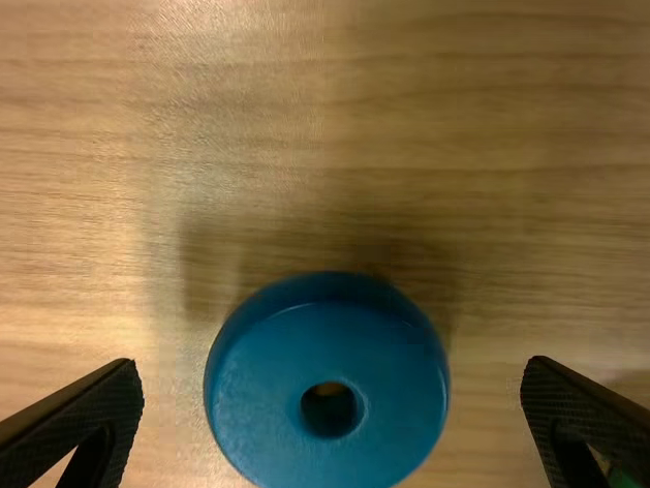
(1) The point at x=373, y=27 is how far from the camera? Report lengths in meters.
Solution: approximately 0.098 meters
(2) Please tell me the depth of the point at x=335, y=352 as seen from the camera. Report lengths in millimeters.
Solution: approximately 100 millimeters
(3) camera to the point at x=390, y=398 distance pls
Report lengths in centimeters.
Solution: approximately 10.4 centimeters
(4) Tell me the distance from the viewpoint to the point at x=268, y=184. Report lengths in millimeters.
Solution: approximately 107 millimeters
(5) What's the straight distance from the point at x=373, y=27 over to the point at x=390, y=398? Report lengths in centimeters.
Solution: approximately 9.3 centimeters
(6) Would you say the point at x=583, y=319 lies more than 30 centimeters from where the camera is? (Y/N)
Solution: N
